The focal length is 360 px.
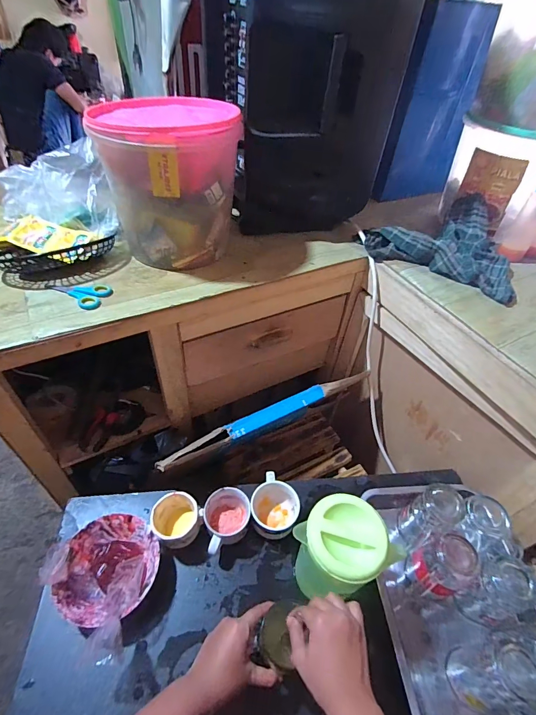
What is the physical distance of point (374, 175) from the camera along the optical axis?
784mm

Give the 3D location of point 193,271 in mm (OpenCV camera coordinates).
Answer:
(-149, -170, 709)

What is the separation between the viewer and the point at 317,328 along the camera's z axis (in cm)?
90.3

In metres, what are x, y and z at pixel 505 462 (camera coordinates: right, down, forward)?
(0.446, 0.197, 0.667)

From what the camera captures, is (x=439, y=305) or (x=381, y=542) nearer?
(x=381, y=542)

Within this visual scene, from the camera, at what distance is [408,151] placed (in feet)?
3.36

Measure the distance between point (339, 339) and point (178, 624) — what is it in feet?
2.33

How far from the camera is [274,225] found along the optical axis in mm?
812

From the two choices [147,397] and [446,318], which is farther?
[147,397]

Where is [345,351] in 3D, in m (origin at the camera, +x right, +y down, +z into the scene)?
(0.213, -0.017, 0.982)

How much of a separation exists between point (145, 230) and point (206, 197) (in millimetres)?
129

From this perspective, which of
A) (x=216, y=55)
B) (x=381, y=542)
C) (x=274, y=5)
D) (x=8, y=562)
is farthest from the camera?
(x=8, y=562)

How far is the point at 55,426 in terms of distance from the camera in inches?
33.78

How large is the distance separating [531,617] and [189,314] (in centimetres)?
76.0

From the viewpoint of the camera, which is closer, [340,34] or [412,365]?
[340,34]

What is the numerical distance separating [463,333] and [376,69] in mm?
491

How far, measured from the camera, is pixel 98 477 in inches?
32.55

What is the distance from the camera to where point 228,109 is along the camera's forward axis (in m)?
0.68

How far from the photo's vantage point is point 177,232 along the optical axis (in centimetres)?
66.6

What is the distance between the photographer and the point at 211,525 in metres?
0.65

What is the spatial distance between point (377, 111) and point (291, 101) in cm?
17.8

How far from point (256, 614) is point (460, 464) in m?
0.54

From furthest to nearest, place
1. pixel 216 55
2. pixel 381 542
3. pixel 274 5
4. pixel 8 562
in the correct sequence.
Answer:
pixel 8 562 > pixel 216 55 > pixel 274 5 > pixel 381 542
